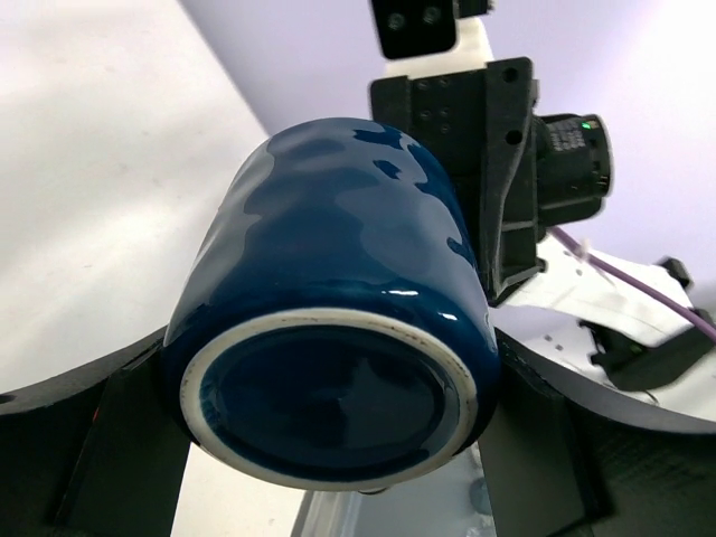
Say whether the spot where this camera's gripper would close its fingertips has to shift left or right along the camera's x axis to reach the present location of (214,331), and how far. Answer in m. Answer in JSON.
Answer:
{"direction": "left", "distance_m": 0.022}

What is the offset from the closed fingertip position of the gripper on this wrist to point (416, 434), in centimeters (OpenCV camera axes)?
(2.1, 2.2, -4.3)

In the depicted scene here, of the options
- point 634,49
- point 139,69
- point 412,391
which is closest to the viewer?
point 412,391

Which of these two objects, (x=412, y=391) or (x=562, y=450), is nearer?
(x=562, y=450)

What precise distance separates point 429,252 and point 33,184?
397mm

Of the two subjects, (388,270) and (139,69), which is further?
(139,69)

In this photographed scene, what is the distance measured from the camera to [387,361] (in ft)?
0.301

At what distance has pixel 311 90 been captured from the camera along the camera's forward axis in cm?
69.5

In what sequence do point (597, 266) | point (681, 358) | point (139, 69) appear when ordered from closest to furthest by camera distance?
point (597, 266)
point (681, 358)
point (139, 69)

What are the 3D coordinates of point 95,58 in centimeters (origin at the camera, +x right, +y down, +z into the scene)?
(-27.7, -22.6, 46.0)

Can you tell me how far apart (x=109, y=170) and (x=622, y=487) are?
0.483m

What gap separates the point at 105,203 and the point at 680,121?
739mm

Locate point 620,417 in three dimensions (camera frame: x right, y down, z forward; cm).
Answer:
(4.1, 2.3, 6.7)

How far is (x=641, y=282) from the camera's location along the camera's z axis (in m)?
0.387

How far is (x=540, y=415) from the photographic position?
0.279 ft

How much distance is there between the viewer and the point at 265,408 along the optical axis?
0.102 meters

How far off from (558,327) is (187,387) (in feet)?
2.895

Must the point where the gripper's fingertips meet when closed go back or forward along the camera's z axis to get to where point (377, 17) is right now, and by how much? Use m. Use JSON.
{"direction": "forward", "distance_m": 0.067}

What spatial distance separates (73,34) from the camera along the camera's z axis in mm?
447

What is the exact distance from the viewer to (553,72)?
608mm

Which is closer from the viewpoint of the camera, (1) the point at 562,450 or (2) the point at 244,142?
(1) the point at 562,450

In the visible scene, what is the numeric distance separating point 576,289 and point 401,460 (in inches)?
12.42

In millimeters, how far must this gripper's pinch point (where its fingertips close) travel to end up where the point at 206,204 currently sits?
435

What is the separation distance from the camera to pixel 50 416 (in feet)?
0.223

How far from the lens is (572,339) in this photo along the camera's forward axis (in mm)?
511

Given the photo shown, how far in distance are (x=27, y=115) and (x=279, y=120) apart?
40.8cm

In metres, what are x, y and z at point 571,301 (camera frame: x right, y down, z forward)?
(0.188, 0.026, 0.381)
